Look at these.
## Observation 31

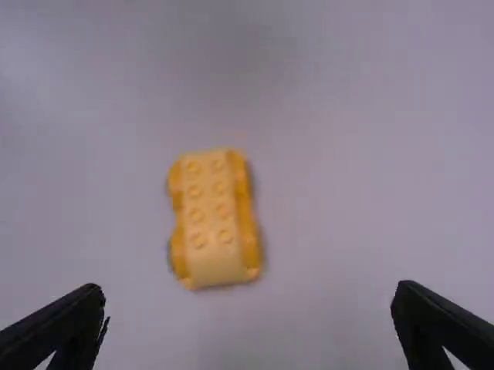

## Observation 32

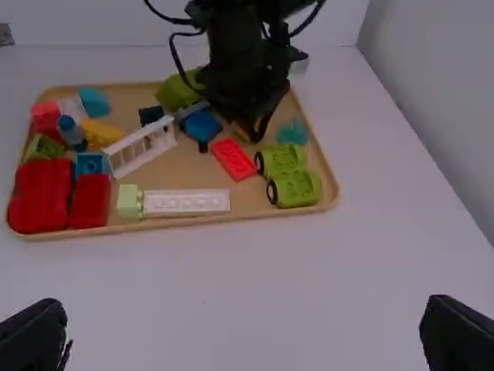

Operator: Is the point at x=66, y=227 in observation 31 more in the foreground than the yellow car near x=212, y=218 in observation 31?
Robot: No
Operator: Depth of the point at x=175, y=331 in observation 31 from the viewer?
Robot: Approximately 19.2 cm.
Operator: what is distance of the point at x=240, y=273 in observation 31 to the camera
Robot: Around 17.8 cm.
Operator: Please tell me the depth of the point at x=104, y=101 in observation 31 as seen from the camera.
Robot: Around 27.3 cm.
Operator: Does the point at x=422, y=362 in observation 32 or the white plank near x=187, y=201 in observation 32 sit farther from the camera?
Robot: Farther: the white plank near x=187, y=201 in observation 32
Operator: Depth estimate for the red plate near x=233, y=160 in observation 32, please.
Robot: Somewhere near 47.3 cm.
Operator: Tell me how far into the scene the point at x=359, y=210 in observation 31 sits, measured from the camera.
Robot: It's about 21.5 cm away.
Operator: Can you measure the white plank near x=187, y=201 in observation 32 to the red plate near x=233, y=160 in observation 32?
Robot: Approximately 8.8 cm.
